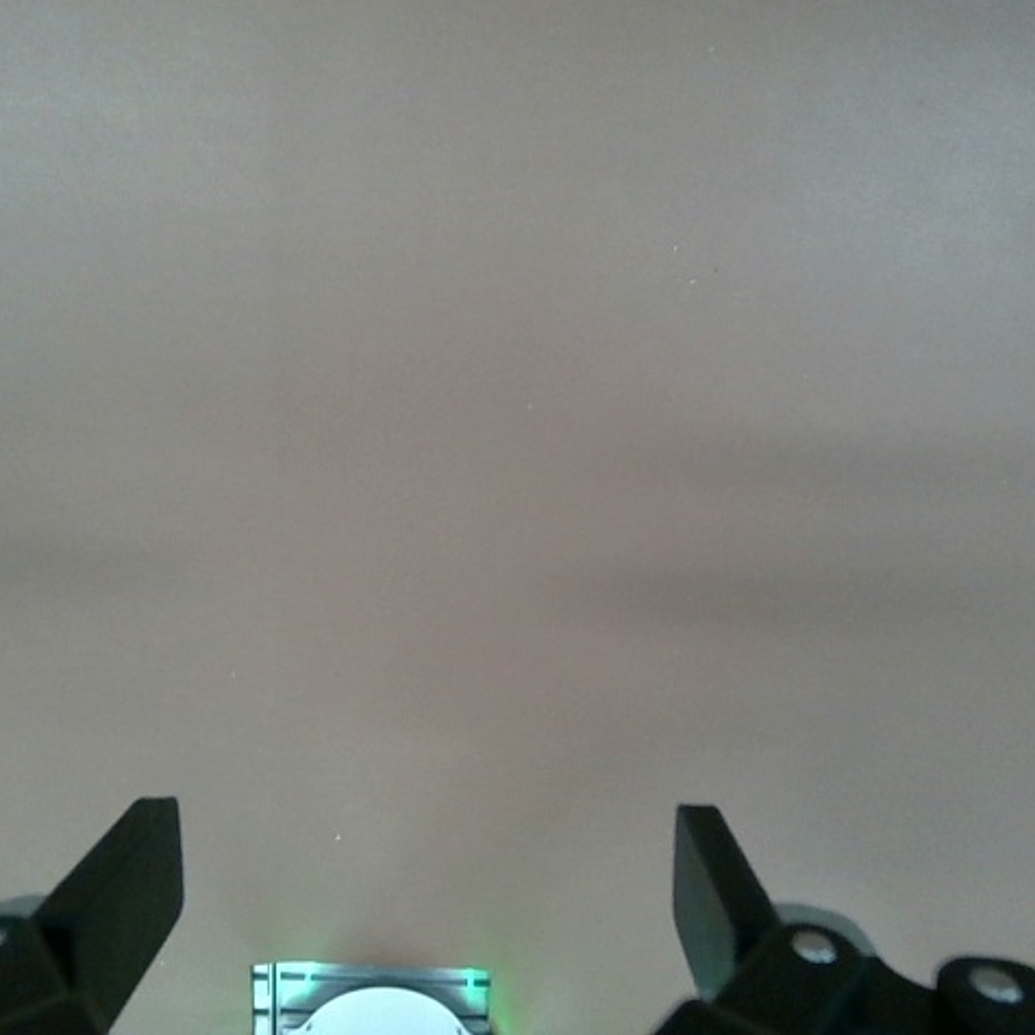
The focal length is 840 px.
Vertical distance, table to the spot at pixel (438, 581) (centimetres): 0.0
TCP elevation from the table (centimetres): 40.0
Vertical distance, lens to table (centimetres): 53.7
